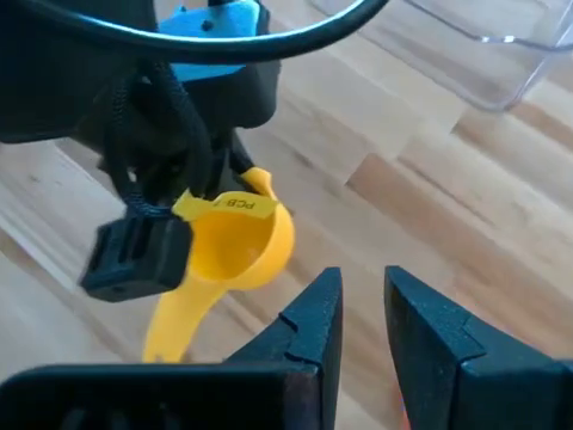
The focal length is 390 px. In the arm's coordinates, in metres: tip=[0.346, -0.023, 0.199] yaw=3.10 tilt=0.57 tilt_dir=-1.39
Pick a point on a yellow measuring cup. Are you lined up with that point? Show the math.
Yellow measuring cup: at (233, 270)
Going straight down, the gripper lands at: (378, 290)
Offset right in the image ≈ -0.089 m
Offset up in the image ≈ 0.011 m
Image right, in the arm's axes = (cos(yaw), sin(yaw)) = (cos(3.10), sin(3.10)) = (-0.999, 0.042)
Image up, in the arm's axes = (-sin(yaw), cos(yaw)) = (-0.042, -0.999)
Move = offset right · image right + offset up · image up = -0.089 · (-0.999, 0.042) + 0.011 · (-0.042, -0.999) = (0.088, -0.015) m
Target = tip + move = (0.346, -0.023) + (0.088, -0.015) = (0.434, -0.038) m
Length of the move = √(0.088² + (-0.015)²) = 0.089 m
Lined up (within 0.02 m)? 0.089 ≥ 0.02, so no
